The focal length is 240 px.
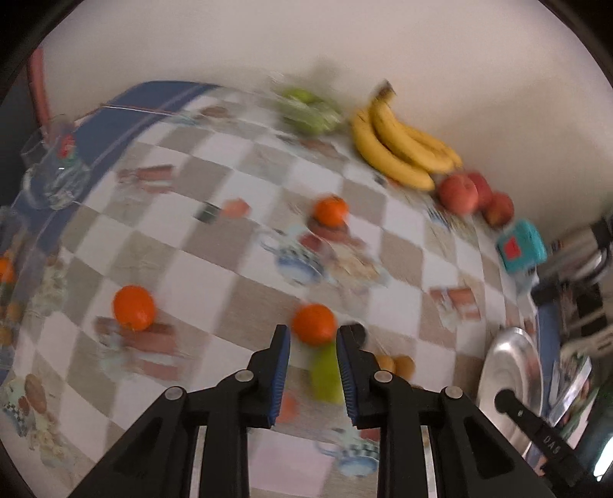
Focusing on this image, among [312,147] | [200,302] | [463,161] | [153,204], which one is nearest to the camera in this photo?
[200,302]

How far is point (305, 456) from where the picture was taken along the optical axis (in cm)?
15.7

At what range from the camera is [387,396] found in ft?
0.214

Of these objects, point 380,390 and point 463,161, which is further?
point 463,161

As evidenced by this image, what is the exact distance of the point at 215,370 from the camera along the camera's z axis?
6.82 inches

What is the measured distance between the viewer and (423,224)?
1.022 ft

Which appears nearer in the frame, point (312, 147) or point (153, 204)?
point (153, 204)

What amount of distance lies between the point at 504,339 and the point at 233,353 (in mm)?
360

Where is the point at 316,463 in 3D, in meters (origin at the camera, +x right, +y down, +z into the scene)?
(0.005, 0.170, 0.155)

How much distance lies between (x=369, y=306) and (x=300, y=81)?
0.426 meters

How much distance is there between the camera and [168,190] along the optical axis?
23.2 cm

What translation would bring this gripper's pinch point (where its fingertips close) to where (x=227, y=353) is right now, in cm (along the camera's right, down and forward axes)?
(-7.0, 3.7, 5.2)

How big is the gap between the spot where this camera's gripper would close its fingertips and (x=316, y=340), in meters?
0.059

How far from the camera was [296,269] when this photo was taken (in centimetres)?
23.4

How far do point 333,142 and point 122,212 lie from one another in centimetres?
33.0

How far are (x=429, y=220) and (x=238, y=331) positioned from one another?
11.95 inches

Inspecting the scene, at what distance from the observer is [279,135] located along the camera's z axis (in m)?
0.319

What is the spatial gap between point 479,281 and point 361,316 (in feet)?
0.754

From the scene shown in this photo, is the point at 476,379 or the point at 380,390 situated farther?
the point at 476,379

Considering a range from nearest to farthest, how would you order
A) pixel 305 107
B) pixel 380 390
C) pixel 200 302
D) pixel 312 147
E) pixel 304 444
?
pixel 380 390 < pixel 304 444 < pixel 200 302 < pixel 305 107 < pixel 312 147

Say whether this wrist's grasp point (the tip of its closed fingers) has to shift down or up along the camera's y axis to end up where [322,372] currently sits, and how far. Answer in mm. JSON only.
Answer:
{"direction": "down", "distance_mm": 45}

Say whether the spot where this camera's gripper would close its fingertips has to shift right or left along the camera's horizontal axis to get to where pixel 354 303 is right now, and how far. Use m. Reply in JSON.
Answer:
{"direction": "right", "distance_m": 0.045}

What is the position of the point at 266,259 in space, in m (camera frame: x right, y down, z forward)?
(-0.044, -0.010, 0.230)

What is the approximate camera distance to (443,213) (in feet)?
1.122

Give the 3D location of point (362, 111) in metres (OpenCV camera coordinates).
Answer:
(0.083, -0.253, 0.307)

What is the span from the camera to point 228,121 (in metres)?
0.311

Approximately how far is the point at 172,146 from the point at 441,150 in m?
0.429
